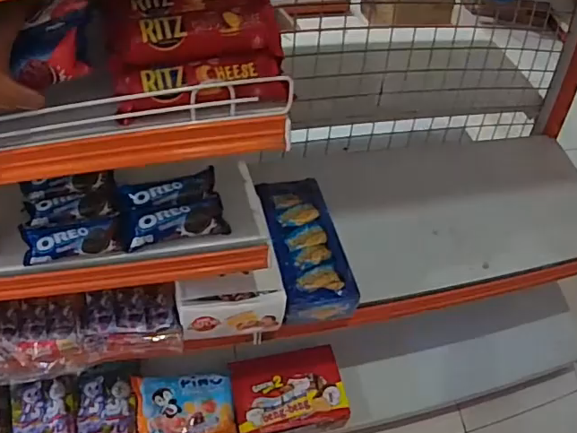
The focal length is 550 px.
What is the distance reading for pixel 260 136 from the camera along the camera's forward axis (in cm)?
55.5

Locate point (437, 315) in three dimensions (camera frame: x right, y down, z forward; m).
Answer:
(0.284, 0.171, 0.982)

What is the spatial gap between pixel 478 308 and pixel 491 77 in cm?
47.4

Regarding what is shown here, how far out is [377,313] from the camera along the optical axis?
0.91 metres

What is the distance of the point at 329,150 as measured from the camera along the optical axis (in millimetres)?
1155

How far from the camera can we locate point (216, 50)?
510mm

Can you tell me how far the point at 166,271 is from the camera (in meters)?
0.69

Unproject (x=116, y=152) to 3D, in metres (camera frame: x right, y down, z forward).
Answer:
(-0.164, -0.063, 0.511)

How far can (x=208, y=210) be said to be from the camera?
66.8 cm

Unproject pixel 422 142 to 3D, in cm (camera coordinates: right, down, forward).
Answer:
(31.4, -16.3, 122.5)

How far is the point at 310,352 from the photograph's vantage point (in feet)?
3.57

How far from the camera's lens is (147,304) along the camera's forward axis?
80.0 centimetres

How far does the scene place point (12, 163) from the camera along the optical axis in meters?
0.48
